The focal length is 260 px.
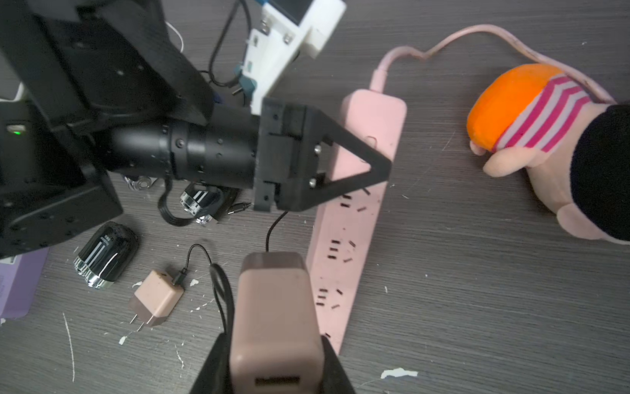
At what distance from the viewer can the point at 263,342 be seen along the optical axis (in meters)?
0.07

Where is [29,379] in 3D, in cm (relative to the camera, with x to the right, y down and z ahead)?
(-35.5, 21.3, 27.4)

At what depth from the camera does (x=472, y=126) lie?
278 mm

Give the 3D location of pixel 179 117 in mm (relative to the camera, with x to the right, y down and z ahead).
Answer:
(-83, -45, 148)

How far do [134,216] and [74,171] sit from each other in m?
0.22

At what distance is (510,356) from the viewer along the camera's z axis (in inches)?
10.04

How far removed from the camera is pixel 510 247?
0.923 ft

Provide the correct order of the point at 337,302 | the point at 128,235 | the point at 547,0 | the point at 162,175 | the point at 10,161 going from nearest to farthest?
the point at 10,161 → the point at 162,175 → the point at 337,302 → the point at 128,235 → the point at 547,0

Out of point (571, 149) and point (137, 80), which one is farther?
point (571, 149)

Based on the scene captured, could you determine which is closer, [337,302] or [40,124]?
[40,124]

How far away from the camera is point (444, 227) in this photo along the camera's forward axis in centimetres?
29.2

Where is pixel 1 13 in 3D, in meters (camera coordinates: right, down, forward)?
(-0.118, -0.065, 0.084)

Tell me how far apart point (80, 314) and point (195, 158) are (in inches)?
12.12

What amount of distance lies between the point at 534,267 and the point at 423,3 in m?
0.34

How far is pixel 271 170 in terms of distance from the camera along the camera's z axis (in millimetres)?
156

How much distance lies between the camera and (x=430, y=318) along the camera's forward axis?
268mm

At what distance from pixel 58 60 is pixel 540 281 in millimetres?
390

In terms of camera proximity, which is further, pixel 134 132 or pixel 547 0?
pixel 547 0

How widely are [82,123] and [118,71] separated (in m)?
0.04

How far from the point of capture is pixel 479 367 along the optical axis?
0.834ft

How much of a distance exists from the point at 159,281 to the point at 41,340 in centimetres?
19.3

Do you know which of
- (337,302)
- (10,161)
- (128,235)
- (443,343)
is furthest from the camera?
(128,235)

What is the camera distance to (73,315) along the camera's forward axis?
0.29 meters
